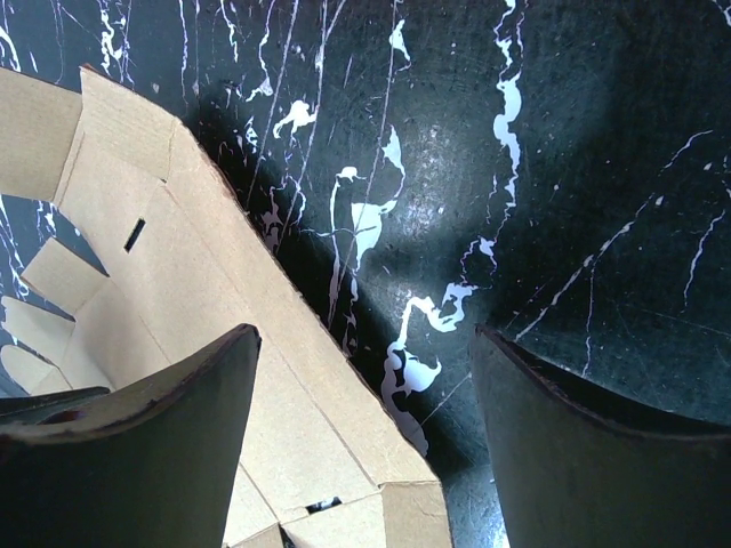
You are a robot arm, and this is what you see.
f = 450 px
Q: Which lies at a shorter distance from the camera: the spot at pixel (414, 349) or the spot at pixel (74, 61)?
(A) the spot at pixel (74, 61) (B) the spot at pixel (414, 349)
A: (B)
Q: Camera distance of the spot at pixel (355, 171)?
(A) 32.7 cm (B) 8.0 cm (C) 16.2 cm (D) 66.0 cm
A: (C)
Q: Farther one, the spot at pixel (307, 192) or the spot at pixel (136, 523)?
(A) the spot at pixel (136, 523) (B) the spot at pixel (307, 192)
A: (B)
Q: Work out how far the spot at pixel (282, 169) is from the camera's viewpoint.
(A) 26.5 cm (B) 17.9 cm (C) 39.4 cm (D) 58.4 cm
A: (B)
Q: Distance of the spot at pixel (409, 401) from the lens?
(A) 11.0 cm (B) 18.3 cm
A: (B)
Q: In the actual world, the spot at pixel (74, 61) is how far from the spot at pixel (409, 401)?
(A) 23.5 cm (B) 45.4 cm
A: (A)
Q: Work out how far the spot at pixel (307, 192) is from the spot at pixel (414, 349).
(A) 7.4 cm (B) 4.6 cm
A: (A)
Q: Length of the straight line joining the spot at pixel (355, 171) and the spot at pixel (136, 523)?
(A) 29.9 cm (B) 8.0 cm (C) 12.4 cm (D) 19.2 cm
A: (C)
